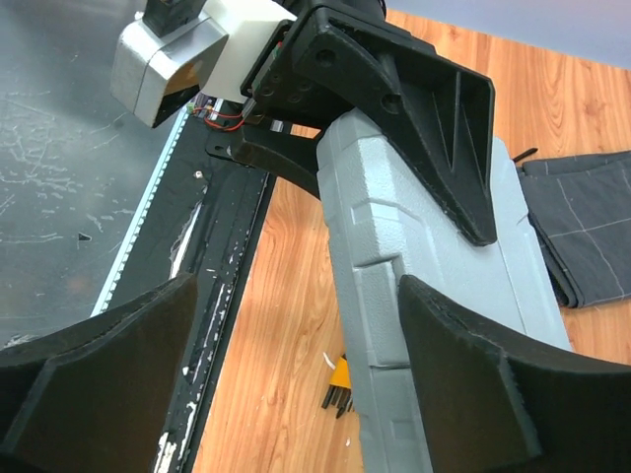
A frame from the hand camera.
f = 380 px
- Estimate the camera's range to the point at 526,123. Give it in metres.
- About 0.55 m
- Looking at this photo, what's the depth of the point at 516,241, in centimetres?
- About 20 cm
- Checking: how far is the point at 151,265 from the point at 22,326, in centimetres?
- About 13 cm
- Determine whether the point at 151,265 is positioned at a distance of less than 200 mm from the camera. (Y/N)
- N
